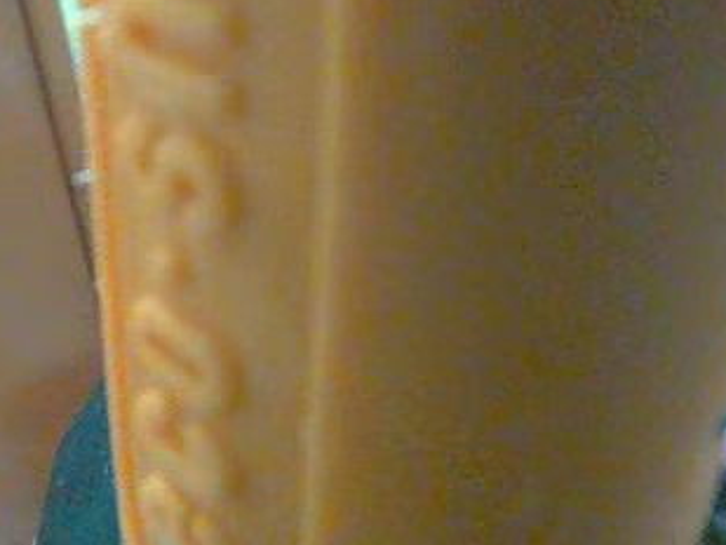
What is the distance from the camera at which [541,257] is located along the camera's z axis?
53 mm

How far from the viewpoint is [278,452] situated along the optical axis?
0.061 m

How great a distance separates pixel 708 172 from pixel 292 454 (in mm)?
29

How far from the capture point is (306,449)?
60 mm

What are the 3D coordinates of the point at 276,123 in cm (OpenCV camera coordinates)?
(-0.5, -0.8, 5.1)

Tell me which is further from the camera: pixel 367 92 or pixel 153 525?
pixel 153 525

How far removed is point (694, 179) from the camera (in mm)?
51

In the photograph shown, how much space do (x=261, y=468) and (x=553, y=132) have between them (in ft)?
0.093

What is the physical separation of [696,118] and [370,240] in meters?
0.017

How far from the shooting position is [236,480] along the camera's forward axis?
6.4 centimetres

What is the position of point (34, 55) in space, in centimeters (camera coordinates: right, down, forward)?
(-33.7, -22.3, 94.2)

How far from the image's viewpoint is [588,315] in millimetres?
54

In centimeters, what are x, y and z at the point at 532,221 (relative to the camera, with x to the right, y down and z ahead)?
(0.9, -0.3, 5.2)

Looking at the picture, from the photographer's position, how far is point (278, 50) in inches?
1.92

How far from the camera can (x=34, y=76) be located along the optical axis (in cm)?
94.9

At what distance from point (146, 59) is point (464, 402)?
27 mm

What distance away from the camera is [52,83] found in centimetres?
95.2

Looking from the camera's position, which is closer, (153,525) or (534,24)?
(534,24)
